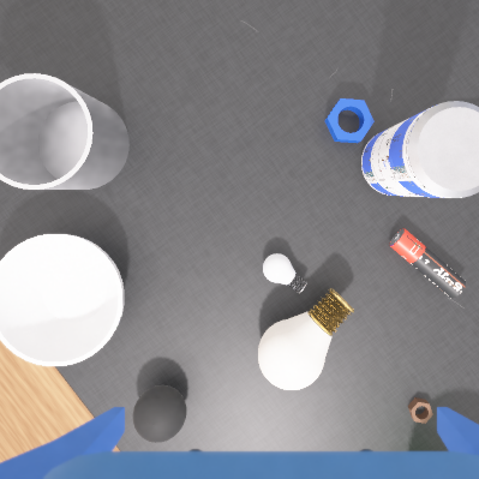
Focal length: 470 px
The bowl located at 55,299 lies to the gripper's left.
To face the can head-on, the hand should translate 83 millimeters right and 92 millimeters up.
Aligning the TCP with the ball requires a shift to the left.
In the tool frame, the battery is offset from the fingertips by 115 millimeters right, 19 millimeters up and 226 millimeters forward.
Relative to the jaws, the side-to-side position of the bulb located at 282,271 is 1 millimeter right.
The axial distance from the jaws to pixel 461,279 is 231 millimeters.
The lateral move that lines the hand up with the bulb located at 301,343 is 15 millimeters right.
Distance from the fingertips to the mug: 316 millimeters.
